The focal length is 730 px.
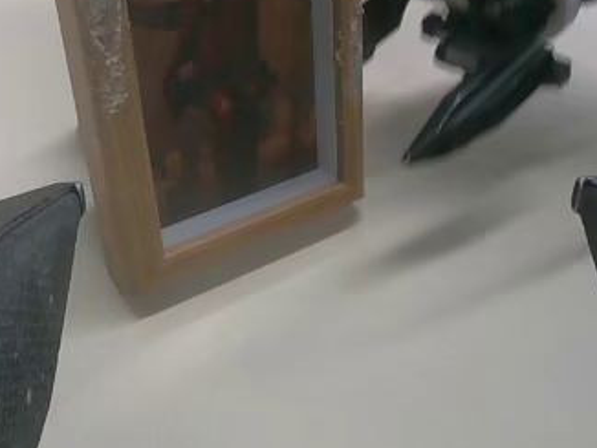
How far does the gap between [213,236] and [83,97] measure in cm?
7.3

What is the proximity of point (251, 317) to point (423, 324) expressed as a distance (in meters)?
0.070

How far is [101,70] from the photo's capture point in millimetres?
232

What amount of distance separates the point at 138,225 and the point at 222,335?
0.054m

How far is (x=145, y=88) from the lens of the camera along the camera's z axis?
0.246m

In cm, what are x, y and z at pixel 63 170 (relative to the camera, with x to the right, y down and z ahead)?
(-10.3, -2.3, 31.1)

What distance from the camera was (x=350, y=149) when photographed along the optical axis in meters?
0.304

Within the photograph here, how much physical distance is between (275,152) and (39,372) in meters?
0.215

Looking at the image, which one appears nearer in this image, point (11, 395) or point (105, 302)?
point (11, 395)

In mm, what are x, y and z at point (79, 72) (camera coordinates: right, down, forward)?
(-74, -51, 236)

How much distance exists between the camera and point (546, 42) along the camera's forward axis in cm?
31.2

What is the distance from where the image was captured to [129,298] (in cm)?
27.8

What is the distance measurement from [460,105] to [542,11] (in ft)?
0.179

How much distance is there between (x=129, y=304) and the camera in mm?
277

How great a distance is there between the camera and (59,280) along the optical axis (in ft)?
0.301

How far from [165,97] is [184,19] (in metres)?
0.029

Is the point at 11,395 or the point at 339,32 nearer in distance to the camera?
the point at 11,395

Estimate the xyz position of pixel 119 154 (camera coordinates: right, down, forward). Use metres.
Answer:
(-0.062, -0.024, 0.247)

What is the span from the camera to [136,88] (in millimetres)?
243

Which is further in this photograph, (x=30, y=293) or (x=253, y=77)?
(x=253, y=77)

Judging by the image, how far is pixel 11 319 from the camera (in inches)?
2.90
